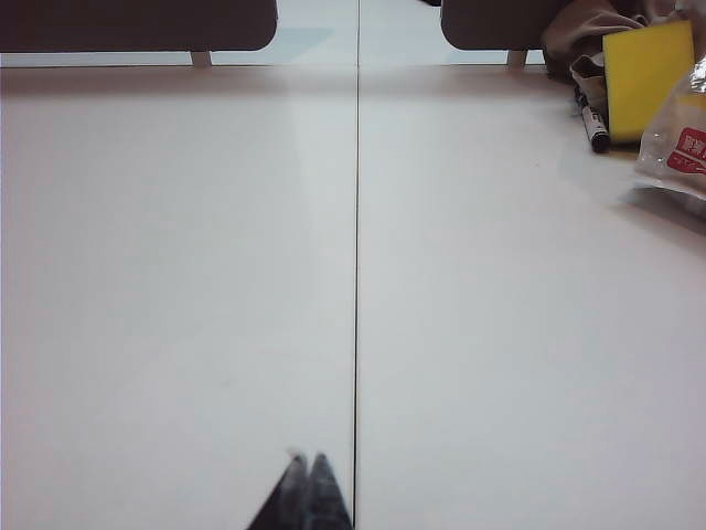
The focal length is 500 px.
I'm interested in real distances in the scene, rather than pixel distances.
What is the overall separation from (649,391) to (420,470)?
4.80 inches

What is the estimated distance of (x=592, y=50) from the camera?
53.2 cm

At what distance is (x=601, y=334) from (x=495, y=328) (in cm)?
5.7

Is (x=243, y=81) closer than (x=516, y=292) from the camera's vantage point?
No

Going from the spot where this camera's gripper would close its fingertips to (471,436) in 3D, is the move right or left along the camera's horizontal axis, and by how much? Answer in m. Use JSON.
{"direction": "right", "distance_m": 0.059}

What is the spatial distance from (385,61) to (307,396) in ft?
1.779

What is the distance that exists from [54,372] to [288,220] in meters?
0.174

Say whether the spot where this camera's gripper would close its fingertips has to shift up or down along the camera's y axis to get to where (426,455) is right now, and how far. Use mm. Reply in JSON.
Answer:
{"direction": "down", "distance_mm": 46}

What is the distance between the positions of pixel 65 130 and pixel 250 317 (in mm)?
345

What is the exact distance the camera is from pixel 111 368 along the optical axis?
258mm

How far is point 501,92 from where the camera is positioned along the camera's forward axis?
0.577 meters

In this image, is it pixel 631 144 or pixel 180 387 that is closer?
pixel 180 387

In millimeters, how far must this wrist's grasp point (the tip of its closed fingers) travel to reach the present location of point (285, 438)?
139

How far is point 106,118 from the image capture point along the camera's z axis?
515 mm

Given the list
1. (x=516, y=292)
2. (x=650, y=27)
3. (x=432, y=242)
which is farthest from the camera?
(x=650, y=27)

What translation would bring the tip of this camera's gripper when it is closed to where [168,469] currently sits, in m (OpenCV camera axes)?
(-0.072, 0.051, 0.119)

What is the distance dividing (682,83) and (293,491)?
398mm

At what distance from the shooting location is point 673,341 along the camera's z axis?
0.271 metres

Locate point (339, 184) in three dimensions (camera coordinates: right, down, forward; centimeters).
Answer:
(-1.6, -6.4, 40.8)

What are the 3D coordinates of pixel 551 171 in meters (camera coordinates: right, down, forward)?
(0.162, -0.077, 0.425)

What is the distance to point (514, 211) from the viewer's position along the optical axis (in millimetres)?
375

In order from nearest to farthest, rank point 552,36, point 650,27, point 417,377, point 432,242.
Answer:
1. point 417,377
2. point 432,242
3. point 650,27
4. point 552,36

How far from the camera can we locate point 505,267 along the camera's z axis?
1.056 feet

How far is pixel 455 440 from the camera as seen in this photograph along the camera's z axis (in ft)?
0.737

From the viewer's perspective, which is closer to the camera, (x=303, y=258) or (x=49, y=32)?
(x=303, y=258)

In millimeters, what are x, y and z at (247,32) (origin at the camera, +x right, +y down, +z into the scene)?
(-135, -279, 609)

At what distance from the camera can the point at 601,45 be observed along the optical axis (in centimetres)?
52.1
